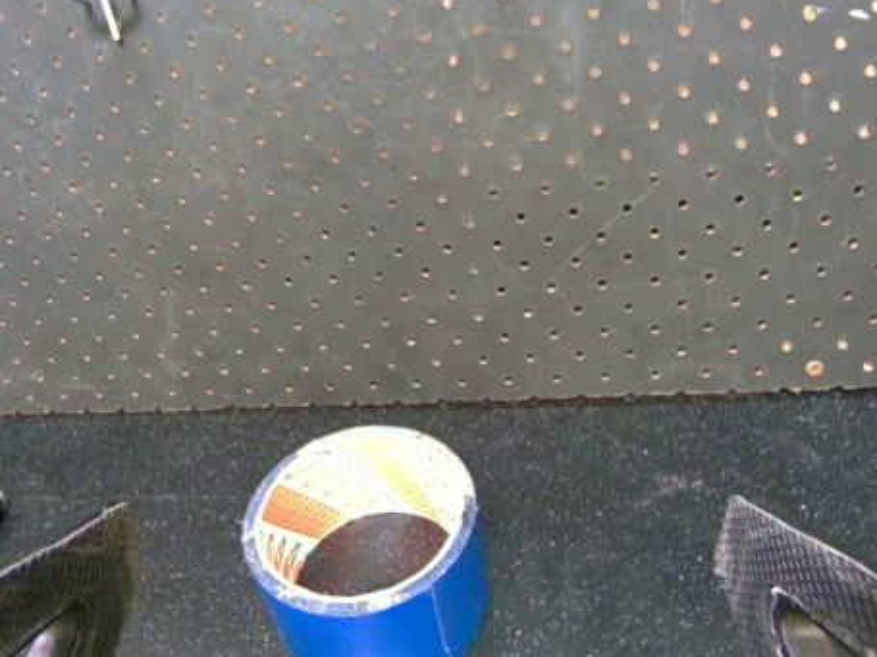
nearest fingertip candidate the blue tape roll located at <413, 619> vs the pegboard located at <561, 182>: The blue tape roll.
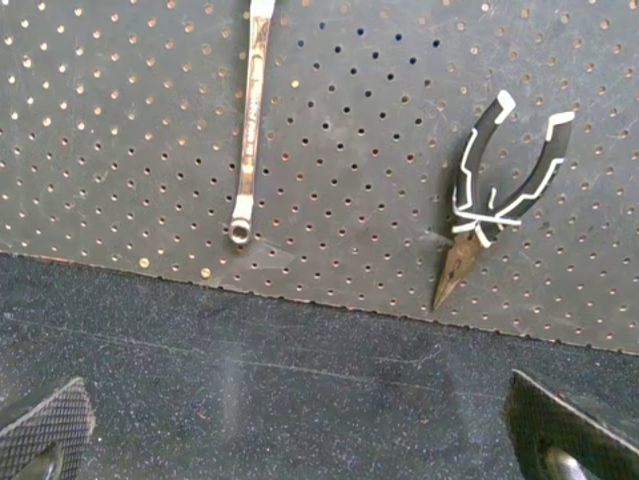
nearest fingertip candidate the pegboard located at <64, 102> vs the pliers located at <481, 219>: The pliers.
